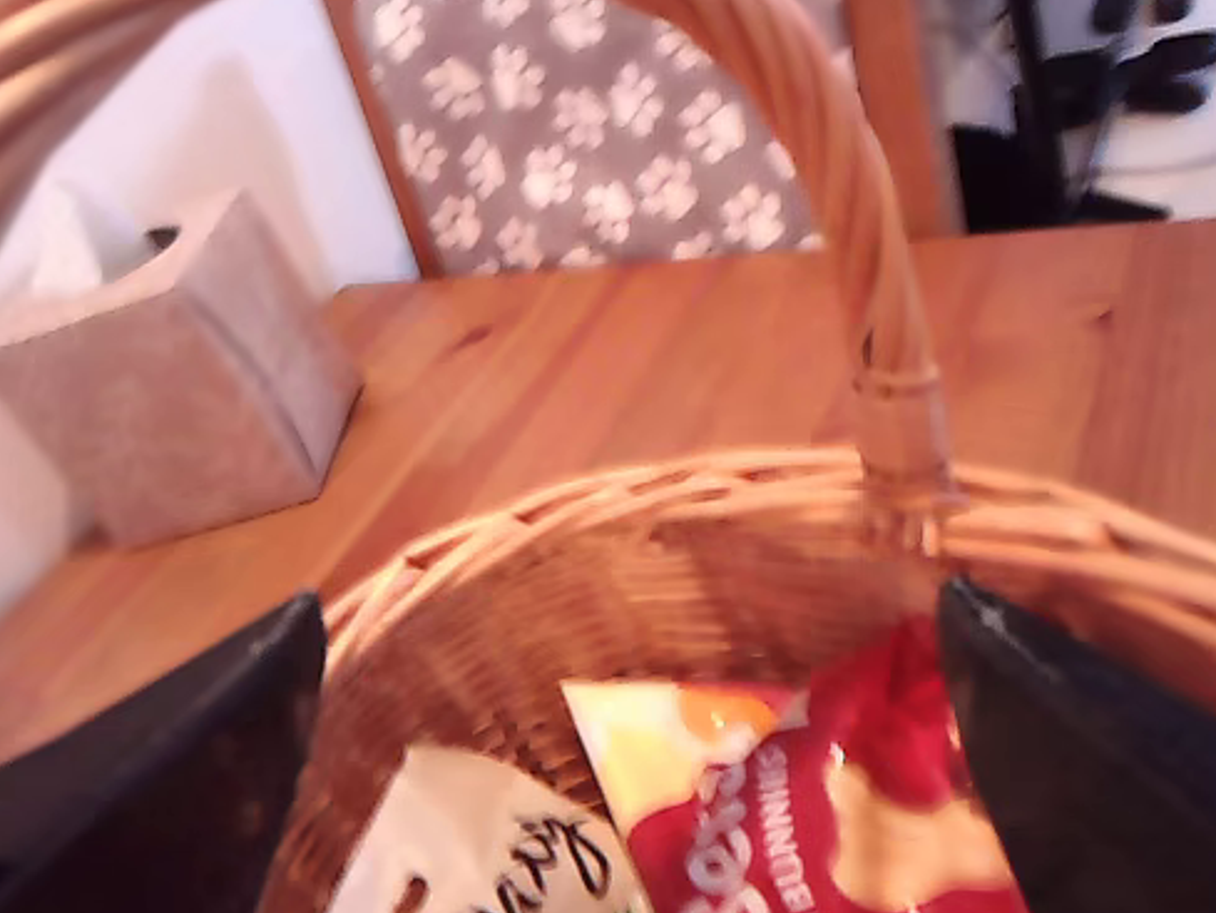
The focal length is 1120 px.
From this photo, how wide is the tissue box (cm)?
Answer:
14.2 centimetres
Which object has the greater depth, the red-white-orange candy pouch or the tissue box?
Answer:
the tissue box
